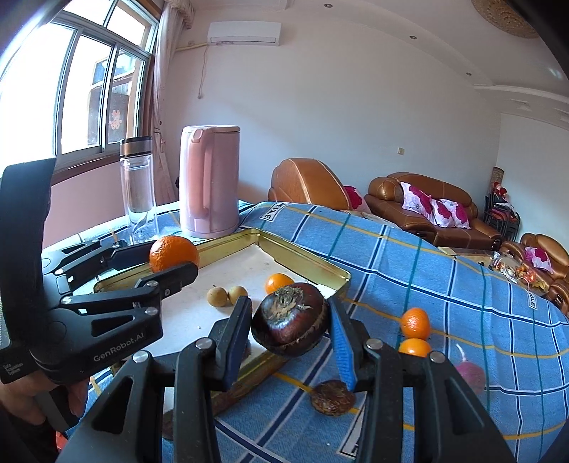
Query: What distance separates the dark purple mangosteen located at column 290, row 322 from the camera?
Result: Around 100 millimeters.
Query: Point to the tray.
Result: column 306, row 262
